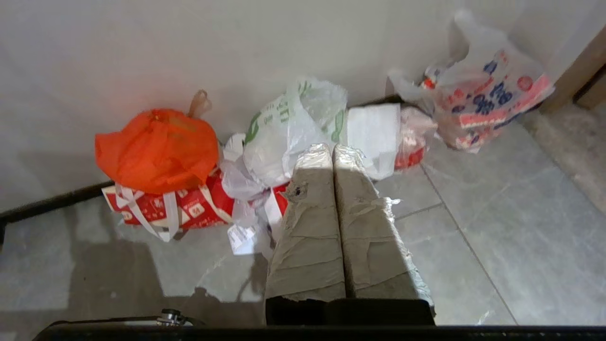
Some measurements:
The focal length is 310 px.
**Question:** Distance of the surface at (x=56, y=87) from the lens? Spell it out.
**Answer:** Sixty-two centimetres.

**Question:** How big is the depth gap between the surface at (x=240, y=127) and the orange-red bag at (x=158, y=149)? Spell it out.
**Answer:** Twenty-six centimetres.

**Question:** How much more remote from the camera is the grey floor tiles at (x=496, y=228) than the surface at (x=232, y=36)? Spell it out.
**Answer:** Fifteen centimetres.

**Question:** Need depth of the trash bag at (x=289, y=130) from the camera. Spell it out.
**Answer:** Sixty-six centimetres.

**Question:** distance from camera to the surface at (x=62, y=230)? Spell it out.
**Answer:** Eighty-seven centimetres.

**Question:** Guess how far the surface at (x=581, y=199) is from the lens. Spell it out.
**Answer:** Eighty-two centimetres.

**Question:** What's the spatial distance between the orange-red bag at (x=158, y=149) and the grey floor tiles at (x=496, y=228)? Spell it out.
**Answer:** Eighty-four centimetres.

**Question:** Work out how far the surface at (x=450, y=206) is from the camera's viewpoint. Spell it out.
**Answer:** Eighty-four centimetres.

